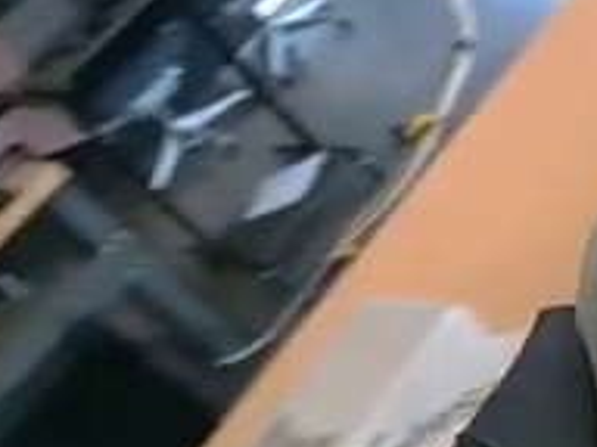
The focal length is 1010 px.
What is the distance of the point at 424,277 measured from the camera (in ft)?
3.934

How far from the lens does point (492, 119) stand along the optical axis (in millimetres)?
1368

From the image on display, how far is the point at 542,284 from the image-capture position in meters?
1.028

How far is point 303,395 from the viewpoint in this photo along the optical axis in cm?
109.3

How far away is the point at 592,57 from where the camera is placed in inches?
51.80

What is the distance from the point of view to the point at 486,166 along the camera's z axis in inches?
50.99
